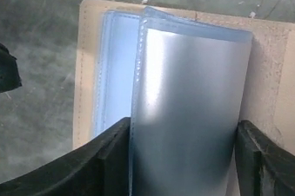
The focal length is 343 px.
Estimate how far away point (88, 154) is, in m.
0.103
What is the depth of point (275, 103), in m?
0.152
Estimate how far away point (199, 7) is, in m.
0.155
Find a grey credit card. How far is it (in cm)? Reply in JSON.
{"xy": [188, 79], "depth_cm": 11.6}
